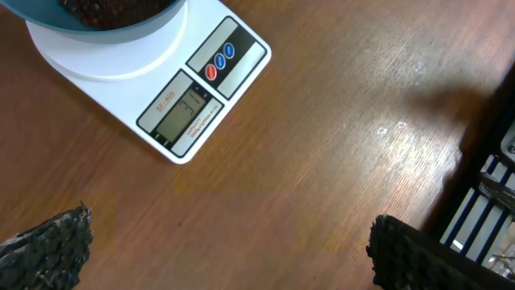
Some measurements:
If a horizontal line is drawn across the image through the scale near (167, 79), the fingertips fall below it.
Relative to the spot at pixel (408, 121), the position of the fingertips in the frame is lower.
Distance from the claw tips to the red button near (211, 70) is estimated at 222 mm.
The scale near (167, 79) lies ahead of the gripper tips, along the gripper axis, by 207 mm.
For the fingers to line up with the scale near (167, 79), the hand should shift 65 mm left.
